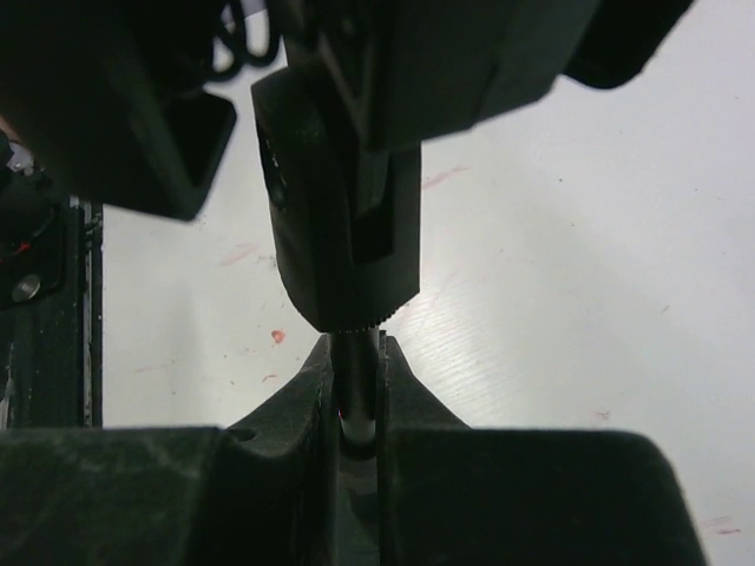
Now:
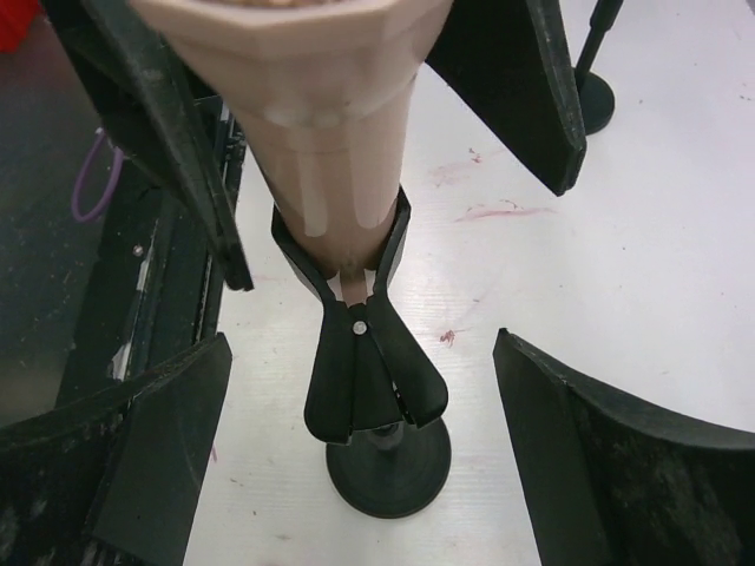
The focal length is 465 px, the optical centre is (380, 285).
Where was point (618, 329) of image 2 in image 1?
[588, 275]
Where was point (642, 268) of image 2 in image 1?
[590, 193]
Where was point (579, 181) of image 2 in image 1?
[483, 124]
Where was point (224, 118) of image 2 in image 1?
[74, 204]
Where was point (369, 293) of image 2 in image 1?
moved
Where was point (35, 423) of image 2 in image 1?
on the gripper
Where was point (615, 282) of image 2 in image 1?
[564, 221]
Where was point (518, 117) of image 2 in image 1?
moved
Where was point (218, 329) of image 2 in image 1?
hidden
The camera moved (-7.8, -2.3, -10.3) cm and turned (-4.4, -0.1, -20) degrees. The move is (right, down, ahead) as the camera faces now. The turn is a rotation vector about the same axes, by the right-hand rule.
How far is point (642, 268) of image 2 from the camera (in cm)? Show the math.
Match in image 1: (590, 193)
Lens distortion: small
Corrected for the turn = (590, 193) rotated by (4.4, 0.1, 20) degrees = (619, 235)
Disparity in y = 235 - 268 = -33 px
Pixels from centre = 235 - 285 = -50 px
Depth = (focal length × move down - pixels from centre × move ahead) / disparity = (465 × (-2.3) - (-50) × (-10.3)) / (-33) = (-1069.5 - 515) / (-33) = -1584.5 / (-33) = 48.0 cm
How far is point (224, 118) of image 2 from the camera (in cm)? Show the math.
Match in image 1: (74, 204)
Lens distortion: small
Corrected for the turn = (74, 204) rotated by (4.4, 0.1, 20) degrees = (121, 65)
Disparity in x = 121 - 224 = -103 px
Pixels from centre = 121 - 380 = -259 px
Depth = (focal length × move right - pixels from centre × move ahead) / disparity = (465 × (-7.8) - (-259) × (-10.3)) / (-103) = (-3627 - 2667.7) / (-103) = -6294.7 / (-103) = 61.1 cm
